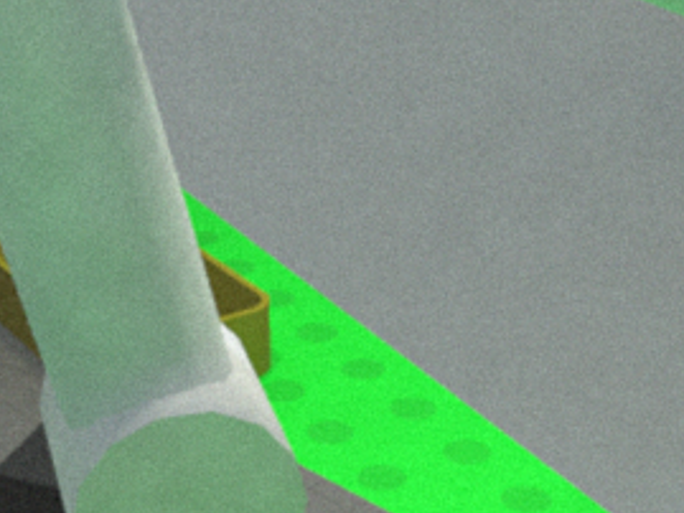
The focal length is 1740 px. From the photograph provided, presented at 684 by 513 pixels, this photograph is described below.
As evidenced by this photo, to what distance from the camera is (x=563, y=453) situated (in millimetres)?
2568

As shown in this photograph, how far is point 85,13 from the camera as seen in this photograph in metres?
0.571

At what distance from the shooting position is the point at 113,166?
23.34 inches

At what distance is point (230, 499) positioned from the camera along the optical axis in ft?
2.104

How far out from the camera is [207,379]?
64.4cm
